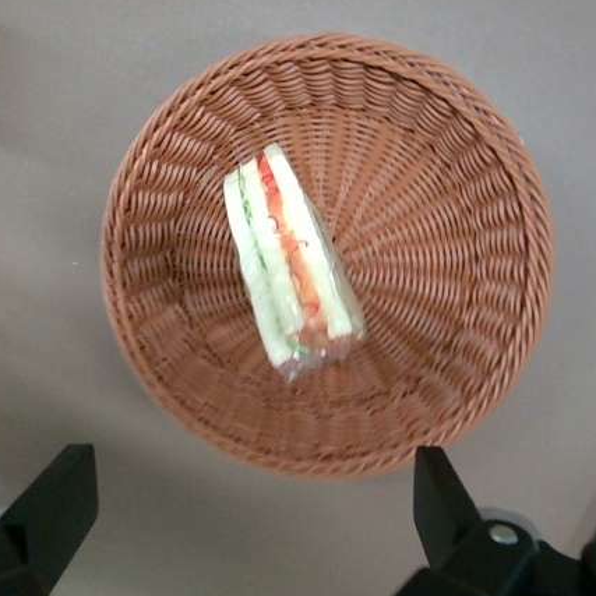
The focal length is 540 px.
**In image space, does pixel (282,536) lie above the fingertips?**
no

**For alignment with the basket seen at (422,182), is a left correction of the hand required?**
no

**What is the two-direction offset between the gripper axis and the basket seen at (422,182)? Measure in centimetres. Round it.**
right: 10 centimetres, up: 8 centimetres

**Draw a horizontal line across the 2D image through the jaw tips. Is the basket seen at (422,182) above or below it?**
above

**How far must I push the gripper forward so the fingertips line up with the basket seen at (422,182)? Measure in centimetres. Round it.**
23 centimetres

